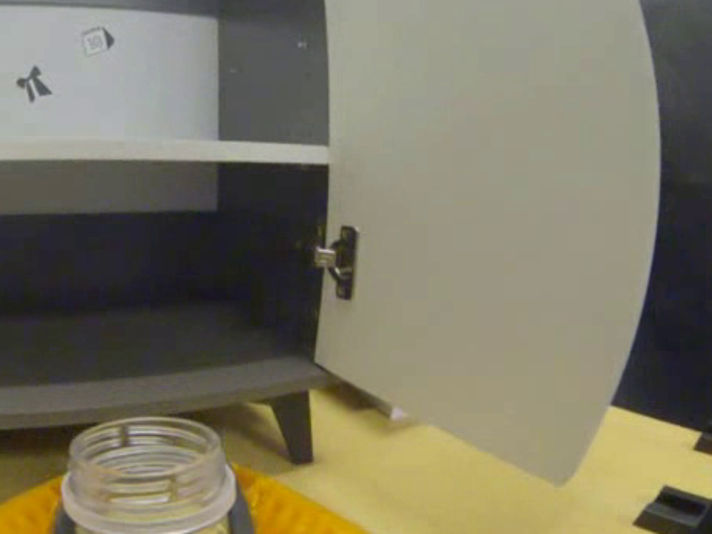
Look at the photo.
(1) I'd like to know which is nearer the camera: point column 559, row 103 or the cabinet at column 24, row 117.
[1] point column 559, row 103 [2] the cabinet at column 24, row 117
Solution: 1
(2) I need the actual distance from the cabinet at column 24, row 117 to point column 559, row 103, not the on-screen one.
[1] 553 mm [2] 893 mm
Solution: 1
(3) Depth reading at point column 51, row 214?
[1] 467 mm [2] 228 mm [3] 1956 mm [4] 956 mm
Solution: 1
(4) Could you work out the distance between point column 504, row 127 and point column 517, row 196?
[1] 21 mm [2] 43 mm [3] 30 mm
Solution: 2
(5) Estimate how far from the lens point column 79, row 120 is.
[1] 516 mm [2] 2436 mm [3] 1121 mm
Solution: 1
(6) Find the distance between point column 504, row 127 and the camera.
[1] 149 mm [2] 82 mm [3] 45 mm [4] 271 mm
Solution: 4
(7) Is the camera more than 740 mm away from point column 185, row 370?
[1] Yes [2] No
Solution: 2
